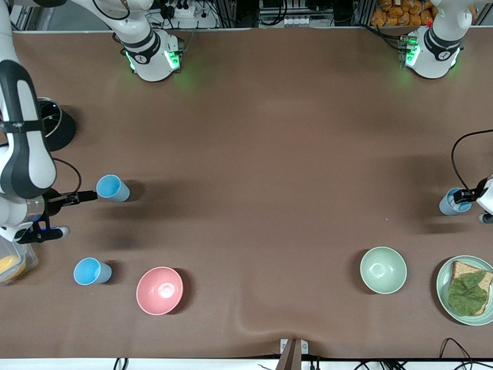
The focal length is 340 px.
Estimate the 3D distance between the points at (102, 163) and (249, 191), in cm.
52.3
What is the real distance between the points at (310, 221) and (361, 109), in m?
0.452
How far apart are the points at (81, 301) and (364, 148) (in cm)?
101.0
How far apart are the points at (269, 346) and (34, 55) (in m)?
1.408
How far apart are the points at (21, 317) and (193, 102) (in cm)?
85.5
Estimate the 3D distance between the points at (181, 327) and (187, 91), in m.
0.813
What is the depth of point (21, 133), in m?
0.621
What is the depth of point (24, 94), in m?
0.627
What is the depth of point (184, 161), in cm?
116.4
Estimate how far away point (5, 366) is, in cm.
96.4
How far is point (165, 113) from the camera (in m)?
1.233
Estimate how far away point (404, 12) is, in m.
2.130
